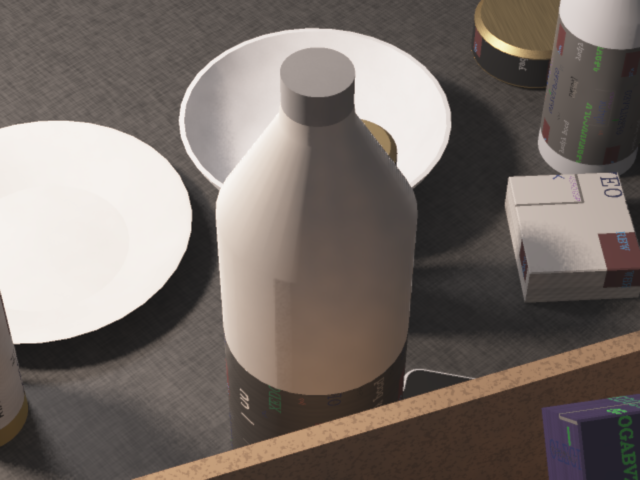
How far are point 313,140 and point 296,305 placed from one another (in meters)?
0.08

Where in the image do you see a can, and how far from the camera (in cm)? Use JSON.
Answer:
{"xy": [515, 40], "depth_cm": 101.6}

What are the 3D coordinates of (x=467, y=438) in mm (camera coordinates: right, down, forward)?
(61, 82, 600)

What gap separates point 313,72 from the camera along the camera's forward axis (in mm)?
575

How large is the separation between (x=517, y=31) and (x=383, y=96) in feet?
0.36

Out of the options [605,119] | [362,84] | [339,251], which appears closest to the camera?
[339,251]

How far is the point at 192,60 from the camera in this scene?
1053mm

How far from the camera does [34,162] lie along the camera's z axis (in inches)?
38.02

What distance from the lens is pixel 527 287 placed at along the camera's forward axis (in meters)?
0.89

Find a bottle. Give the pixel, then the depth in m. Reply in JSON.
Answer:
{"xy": [314, 261], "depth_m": 0.601}

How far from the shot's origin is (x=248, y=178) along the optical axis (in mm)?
608

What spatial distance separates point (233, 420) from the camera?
724 millimetres

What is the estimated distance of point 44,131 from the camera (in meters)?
0.97

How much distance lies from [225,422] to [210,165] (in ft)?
0.61

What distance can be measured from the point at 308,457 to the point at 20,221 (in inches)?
16.82

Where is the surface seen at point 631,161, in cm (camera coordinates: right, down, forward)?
(21.0, -5.3, 97.7)

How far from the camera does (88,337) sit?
880 mm

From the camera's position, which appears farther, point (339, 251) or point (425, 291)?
point (425, 291)

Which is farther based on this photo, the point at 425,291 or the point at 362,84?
the point at 362,84
